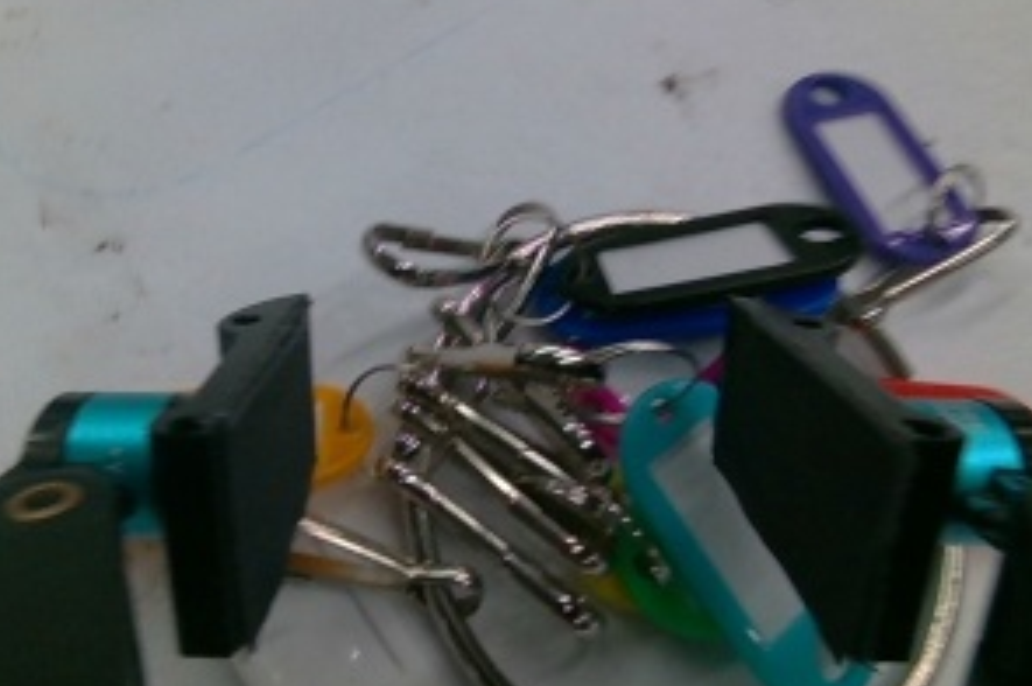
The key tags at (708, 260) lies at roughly 12.3 centimeters from the camera.
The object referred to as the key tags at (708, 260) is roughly 4.9 centimeters long.
